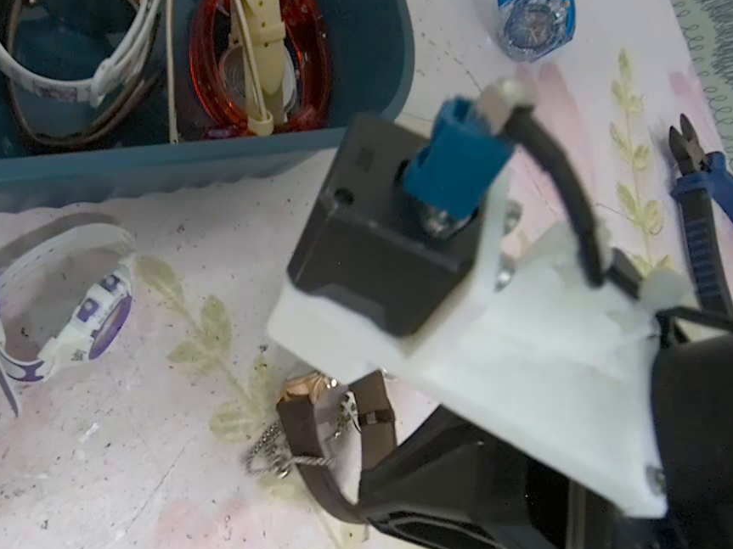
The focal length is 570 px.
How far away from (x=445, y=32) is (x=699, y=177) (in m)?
0.25

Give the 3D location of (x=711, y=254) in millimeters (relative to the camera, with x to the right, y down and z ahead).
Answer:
(247, -9, 508)

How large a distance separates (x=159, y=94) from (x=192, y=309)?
87 mm

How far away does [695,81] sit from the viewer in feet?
1.97

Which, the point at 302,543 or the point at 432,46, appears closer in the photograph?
the point at 302,543

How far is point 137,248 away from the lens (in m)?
0.22

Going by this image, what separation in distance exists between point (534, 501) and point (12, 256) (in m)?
0.18

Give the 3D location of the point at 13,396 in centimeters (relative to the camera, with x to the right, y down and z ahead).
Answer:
(-12.1, 3.8, 17.2)

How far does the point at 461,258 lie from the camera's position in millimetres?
120

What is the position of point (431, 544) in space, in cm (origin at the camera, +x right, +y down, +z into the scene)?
(2.1, 8.9, 20.3)

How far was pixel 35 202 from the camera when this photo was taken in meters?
0.18

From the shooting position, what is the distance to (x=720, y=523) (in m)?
0.14

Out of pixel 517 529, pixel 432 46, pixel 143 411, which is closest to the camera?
pixel 517 529

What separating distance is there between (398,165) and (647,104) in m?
0.47

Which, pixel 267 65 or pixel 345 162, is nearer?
pixel 345 162

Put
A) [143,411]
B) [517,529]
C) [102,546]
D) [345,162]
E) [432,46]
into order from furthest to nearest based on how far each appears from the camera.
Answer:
[432,46], [143,411], [102,546], [517,529], [345,162]

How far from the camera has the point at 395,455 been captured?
0.674 feet

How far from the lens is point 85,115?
0.20 meters

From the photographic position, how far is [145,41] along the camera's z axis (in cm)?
20.0

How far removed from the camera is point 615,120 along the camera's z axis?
49.5 cm

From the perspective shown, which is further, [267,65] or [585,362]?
[267,65]

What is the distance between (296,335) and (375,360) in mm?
18
